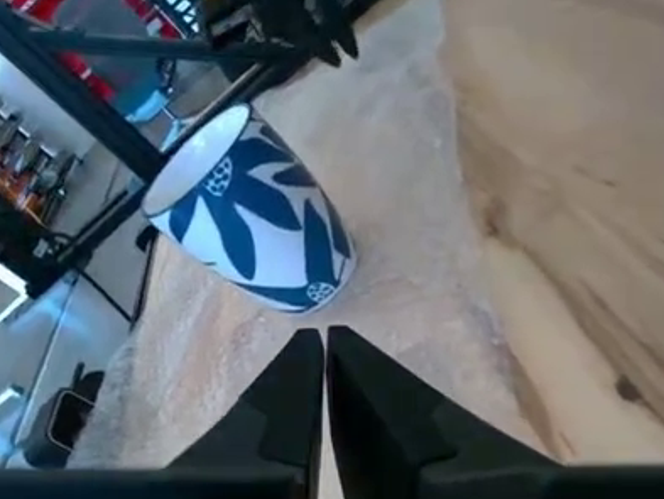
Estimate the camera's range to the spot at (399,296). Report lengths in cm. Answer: Approximately 28.4 centimeters
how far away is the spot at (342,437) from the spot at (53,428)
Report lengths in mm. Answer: Approximately 297 millimeters
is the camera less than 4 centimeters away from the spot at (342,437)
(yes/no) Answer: No
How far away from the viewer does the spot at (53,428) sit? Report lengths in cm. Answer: Approximately 32.0 centimeters
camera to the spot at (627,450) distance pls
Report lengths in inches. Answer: Approximately 6.7 inches
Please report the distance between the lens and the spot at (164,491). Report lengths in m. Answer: Approximately 0.033 meters
